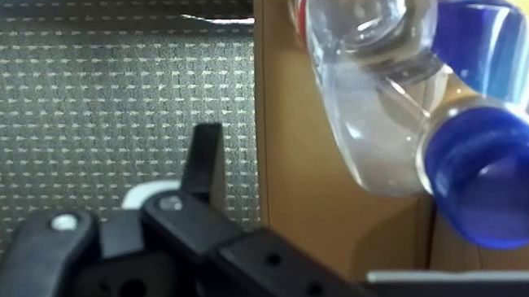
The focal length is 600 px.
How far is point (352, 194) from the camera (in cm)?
33.7
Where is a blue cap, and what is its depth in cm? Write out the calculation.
Location: (496, 163)
Endpoints: (462, 234), (516, 115)
Size in pixels = sqrt((516 - 462)**2 + (234 - 115)**2) = 131 px
Physical size ~ 3.7 cm
Depth = focal length * physical size / size in pixels = 600 * 3.7 / 131 = 16.9 cm
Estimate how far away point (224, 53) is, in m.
1.02
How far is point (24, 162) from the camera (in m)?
1.10
